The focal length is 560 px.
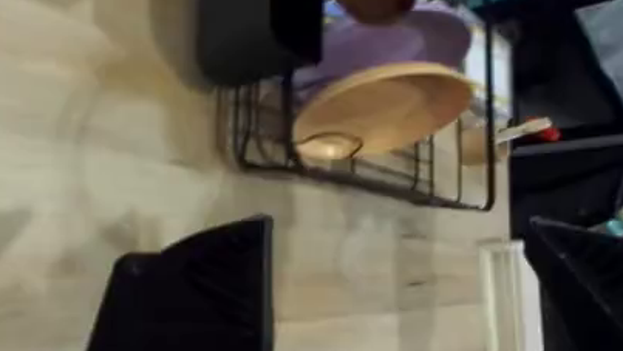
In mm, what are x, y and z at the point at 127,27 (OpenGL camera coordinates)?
(-144, 116, -436)

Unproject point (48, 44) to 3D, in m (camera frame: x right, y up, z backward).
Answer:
(-0.183, 0.091, -0.384)

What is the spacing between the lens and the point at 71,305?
378 mm

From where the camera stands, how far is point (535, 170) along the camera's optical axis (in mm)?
2031

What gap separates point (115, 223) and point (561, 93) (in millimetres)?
2381

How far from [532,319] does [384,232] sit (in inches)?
15.34

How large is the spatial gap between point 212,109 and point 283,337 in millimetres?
229

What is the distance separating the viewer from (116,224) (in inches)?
16.19

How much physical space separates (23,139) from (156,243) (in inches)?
4.99

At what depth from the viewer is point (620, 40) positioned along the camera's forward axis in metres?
1.968

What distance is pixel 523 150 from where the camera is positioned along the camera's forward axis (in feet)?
6.935

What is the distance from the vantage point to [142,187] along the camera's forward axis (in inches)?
17.04

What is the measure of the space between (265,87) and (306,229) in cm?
15.2

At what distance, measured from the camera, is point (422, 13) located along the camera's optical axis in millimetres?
501

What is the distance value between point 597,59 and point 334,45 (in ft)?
6.130

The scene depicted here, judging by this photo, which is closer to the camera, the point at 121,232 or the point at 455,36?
the point at 121,232

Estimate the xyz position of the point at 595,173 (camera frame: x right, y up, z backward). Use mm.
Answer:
(864, 3, -1781)

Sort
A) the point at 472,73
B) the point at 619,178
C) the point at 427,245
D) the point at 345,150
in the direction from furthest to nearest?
1. the point at 619,178
2. the point at 472,73
3. the point at 427,245
4. the point at 345,150

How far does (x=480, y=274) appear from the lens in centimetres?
90.8

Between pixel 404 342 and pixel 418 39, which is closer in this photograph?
pixel 418 39

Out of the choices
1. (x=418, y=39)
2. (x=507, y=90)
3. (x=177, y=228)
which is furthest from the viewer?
(x=507, y=90)

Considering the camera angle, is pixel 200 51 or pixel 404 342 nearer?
pixel 200 51

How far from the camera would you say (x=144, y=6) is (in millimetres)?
452
